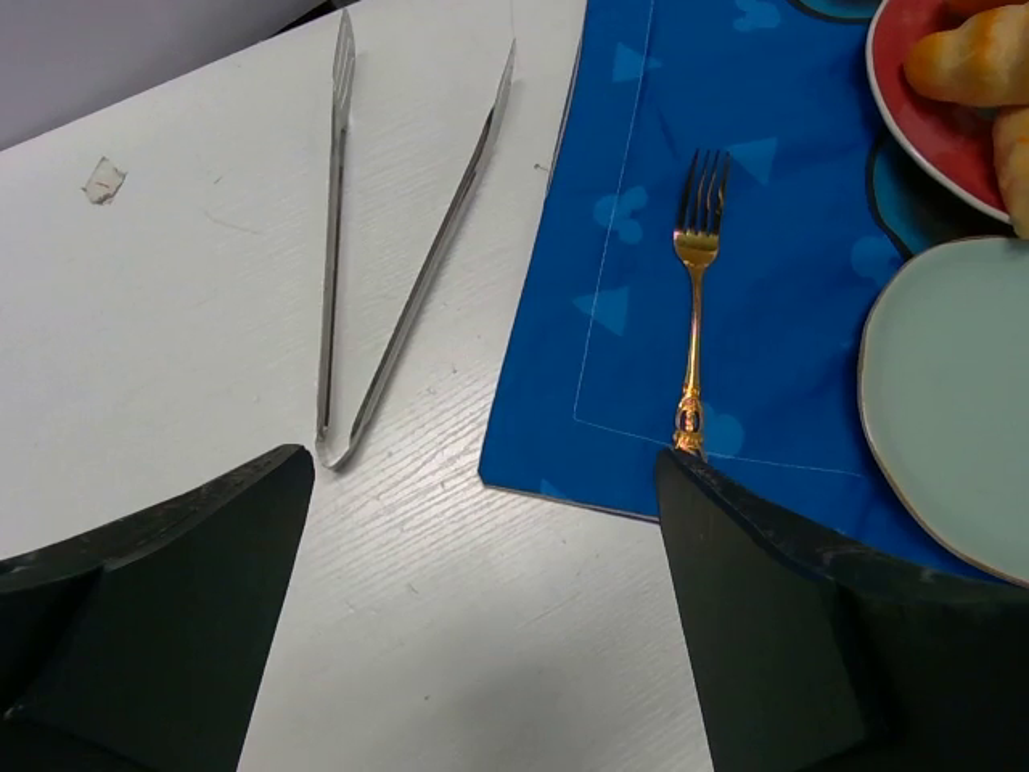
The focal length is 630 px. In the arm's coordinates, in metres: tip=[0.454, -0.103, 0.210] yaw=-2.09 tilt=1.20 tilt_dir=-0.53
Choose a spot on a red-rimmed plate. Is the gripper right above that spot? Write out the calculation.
Red-rimmed plate: pixel (949, 137)
Spot straight below the gripper: (482, 535)
Offset right in the picture: about 0.283 m
Offset up in the picture: about 0.239 m
Picture right, in the arm's axes = (cos(yaw), sin(yaw)) = (cos(-2.09), sin(-2.09)) = (-0.496, -0.868)
Picture up, in the arm's axes = (-sin(yaw), cos(yaw)) = (0.868, -0.496)
Move = offset right * picture right + offset up * picture up = 0.283 * (-0.496, -0.868) + 0.239 * (0.868, -0.496) = (0.067, -0.364) m
Target = tip + move = (0.454, -0.103) + (0.067, -0.364) = (0.521, -0.467) m
Length of the move = sqrt(0.067^2 + (-0.364)^2) = 0.370 m
Lined up (within 0.02 m)? 0.370 >= 0.02, so no
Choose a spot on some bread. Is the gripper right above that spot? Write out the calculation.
Bread: pixel (973, 65)
Spot straight below the gripper: (482, 535)
Offset right in the picture: about 0.276 m
Offset up in the picture: about 0.259 m
Picture right, in the arm's axes = (cos(yaw), sin(yaw)) = (cos(-2.09), sin(-2.09)) = (-0.496, -0.868)
Picture up, in the arm's axes = (-sin(yaw), cos(yaw)) = (0.868, -0.496)
Move = offset right * picture right + offset up * picture up = 0.276 * (-0.496, -0.868) + 0.259 * (0.868, -0.496) = (0.088, -0.368) m
Target = tip + move = (0.454, -0.103) + (0.088, -0.368) = (0.542, -0.471) m
Length of the move = sqrt(0.088^2 + (-0.368)^2) = 0.378 m
Lined up (within 0.02 m)? 0.378 >= 0.02, so no
